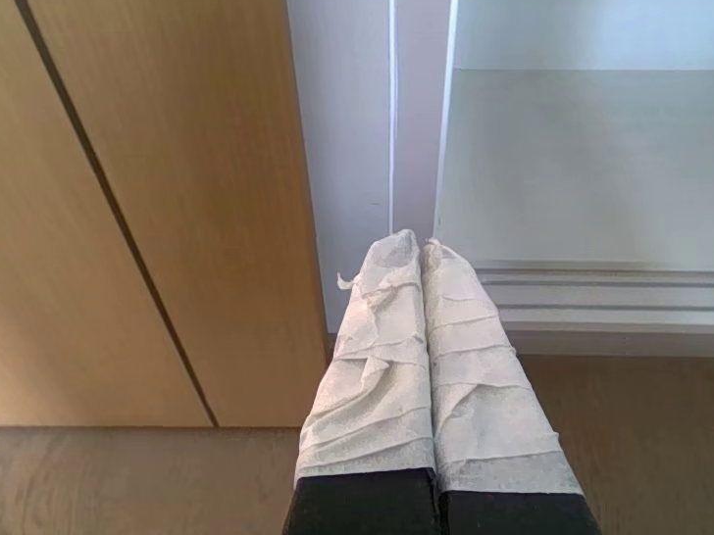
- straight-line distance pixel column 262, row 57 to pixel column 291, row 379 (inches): 17.2
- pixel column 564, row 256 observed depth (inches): 38.6
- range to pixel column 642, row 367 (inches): 37.1
